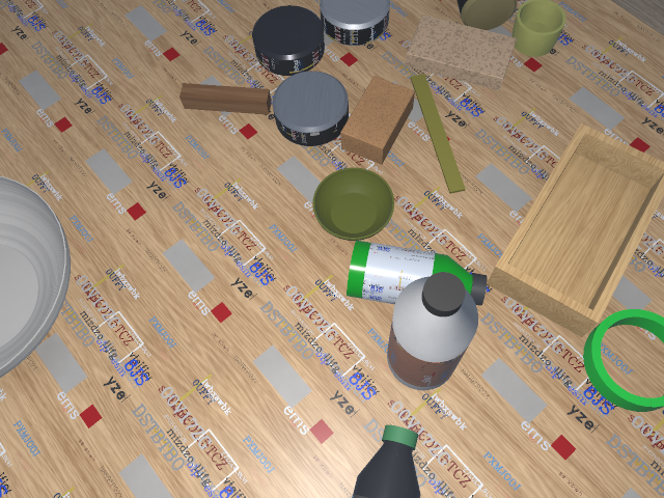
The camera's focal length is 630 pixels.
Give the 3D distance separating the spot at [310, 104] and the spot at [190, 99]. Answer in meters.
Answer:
0.143
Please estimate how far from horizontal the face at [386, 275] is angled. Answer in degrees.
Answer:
25
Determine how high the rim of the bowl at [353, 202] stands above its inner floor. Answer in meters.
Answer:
0.023
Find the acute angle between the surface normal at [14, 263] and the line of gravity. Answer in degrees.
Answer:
0
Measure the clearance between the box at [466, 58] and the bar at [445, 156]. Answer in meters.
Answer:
0.006
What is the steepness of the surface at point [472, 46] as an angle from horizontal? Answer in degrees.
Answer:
0
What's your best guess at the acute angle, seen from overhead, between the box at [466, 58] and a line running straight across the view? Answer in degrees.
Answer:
21
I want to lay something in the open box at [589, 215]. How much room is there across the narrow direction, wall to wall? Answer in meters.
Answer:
0.086
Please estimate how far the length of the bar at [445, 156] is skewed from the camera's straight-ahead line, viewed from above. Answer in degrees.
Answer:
8
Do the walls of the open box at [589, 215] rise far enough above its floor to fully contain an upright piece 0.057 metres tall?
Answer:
no
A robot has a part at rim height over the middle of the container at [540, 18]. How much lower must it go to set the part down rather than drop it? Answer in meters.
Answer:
0.032
